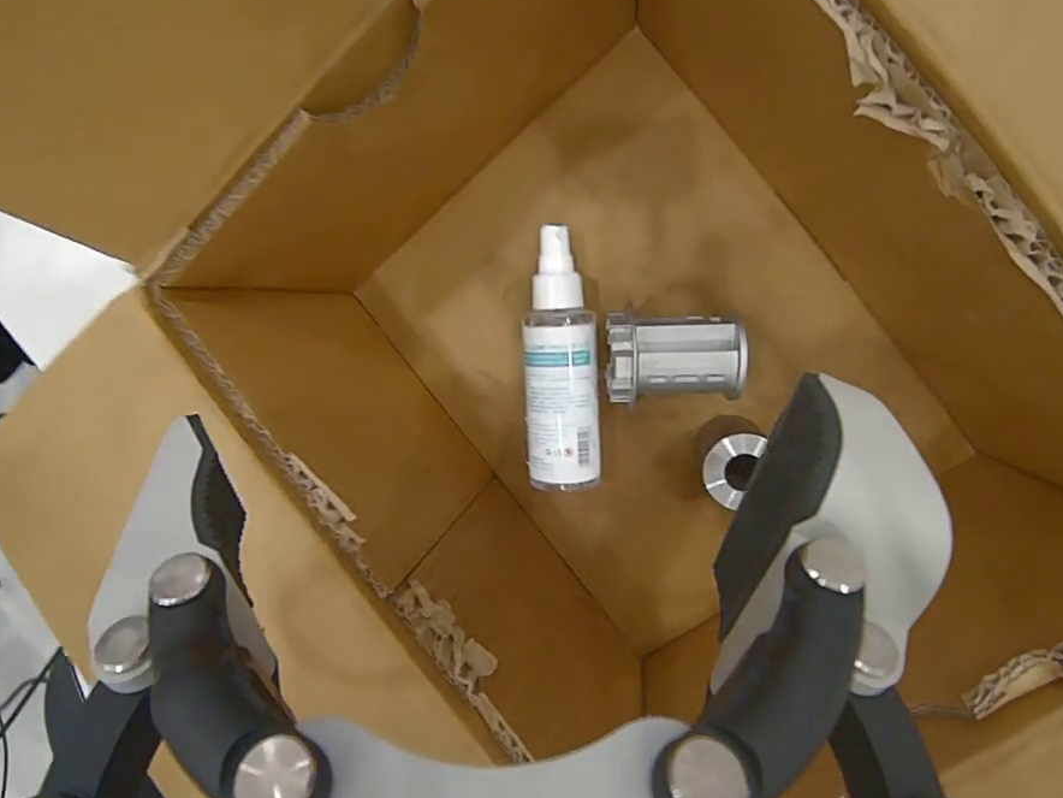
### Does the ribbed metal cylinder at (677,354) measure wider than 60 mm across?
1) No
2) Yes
1) No

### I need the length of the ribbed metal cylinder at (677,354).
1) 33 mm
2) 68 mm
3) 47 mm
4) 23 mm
2) 68 mm

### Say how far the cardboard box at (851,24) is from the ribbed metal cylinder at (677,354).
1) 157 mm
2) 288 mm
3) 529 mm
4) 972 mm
1) 157 mm

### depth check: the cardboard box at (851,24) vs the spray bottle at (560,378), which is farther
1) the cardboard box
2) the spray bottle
2) the spray bottle

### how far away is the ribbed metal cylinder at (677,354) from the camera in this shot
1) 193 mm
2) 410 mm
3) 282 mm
3) 282 mm

